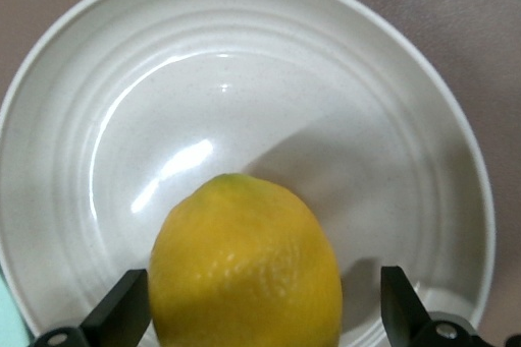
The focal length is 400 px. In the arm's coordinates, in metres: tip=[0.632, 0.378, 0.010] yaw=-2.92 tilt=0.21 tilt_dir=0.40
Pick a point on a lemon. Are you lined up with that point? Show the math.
Lemon: pixel (246, 277)
Going straight down, the gripper lands at: (271, 263)
Error right in the picture ≈ 0.009 m (measured in the arm's xy plane; from this camera angle, the point appears left of the landing spot)
Error up in the picture ≈ 0.028 m (measured in the arm's xy plane; from this camera angle, the point appears below the landing spot)
Picture right, in the arm's axes = (cos(yaw), sin(yaw)) = (cos(-2.92), sin(-2.92)) = (-0.976, -0.220)
Picture up, in the arm's axes = (-sin(yaw), cos(yaw)) = (0.220, -0.976)
Move = error right · picture right + error up · picture up = 0.009 · (-0.976, -0.220) + 0.028 · (0.220, -0.976) = (-0.003, -0.029) m
New position = tip + move = (0.632, 0.378) + (-0.003, -0.029) = (0.629, 0.349) m
Length of the move = √((-0.003)² + (-0.029)²) = 0.029 m
Lined up (within 0.02 m)? 0.029 ≥ 0.02, so no
